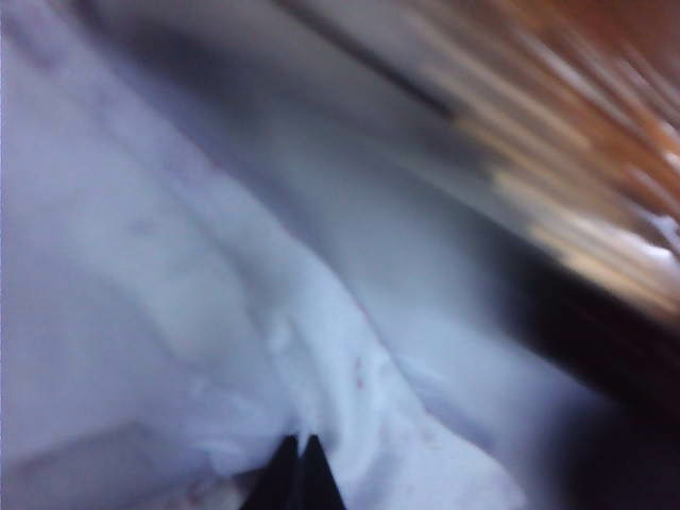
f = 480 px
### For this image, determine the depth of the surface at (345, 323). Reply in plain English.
The depth at the surface at (345, 323) is 11.3 cm.

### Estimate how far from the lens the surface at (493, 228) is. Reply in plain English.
From where the picture was taken, the surface at (493, 228) is about 12.6 cm away.

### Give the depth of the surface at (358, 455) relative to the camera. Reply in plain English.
The range from the camera to the surface at (358, 455) is 11.2 cm.

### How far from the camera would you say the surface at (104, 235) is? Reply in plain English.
The z-distance from the camera to the surface at (104, 235) is 9.2 cm.

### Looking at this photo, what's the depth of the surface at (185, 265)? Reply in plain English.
The depth of the surface at (185, 265) is 10.2 cm.

